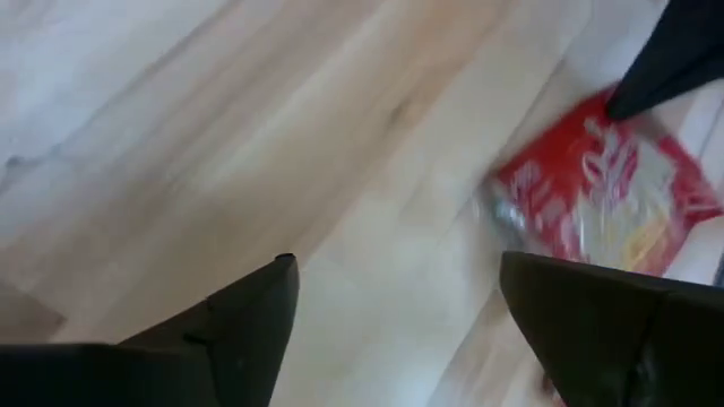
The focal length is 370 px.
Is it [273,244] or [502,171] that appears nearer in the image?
[273,244]

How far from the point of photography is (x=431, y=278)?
6.43 inches

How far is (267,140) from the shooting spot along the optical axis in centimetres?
12.6

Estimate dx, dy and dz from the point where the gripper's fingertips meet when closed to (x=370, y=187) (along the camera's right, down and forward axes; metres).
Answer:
(-0.008, -0.027, 0.038)

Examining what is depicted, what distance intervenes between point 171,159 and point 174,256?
1.15 inches

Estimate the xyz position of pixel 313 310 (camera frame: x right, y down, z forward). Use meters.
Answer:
(-0.019, 0.037, 0.134)

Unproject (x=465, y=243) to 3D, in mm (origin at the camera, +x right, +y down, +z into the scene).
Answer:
(48, 17, 175)

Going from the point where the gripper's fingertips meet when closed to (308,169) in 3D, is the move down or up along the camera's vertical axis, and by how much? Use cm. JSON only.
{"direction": "up", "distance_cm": 3.3}

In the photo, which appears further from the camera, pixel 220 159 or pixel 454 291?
pixel 454 291

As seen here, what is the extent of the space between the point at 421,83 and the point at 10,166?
142mm

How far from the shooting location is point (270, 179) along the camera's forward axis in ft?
0.415

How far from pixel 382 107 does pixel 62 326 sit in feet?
0.416

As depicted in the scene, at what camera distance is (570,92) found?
8.89 inches

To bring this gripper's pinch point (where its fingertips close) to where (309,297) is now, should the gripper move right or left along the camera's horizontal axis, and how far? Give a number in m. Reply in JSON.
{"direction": "left", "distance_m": 0.030}

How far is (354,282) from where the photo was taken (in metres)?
0.143

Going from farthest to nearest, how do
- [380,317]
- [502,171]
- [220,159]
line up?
[502,171], [380,317], [220,159]

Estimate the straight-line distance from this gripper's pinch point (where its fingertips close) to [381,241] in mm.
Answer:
41

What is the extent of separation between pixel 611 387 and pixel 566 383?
0.54 inches

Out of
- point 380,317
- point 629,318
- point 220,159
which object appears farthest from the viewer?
point 380,317

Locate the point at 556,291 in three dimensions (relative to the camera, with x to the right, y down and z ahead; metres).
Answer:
(0.043, 0.019, 0.081)

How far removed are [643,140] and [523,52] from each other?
0.101 metres

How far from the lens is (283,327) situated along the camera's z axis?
0.296ft

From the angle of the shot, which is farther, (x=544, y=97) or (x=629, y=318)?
(x=544, y=97)

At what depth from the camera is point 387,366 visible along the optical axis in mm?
150

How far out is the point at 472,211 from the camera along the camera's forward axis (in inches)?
7.00

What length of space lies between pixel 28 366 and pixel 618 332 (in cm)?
8.3

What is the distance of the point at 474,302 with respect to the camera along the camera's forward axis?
177 mm
